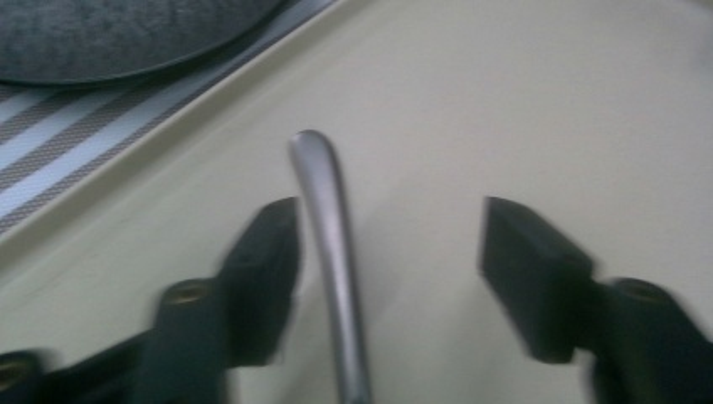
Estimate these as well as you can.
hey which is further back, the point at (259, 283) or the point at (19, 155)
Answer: the point at (19, 155)
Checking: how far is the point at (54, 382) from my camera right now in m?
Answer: 0.056 m
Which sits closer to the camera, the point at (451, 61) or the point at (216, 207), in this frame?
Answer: the point at (216, 207)
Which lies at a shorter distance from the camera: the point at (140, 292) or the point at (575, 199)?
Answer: the point at (140, 292)
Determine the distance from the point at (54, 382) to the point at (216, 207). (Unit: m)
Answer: 0.095 m
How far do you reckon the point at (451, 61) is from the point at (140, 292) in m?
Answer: 0.175 m
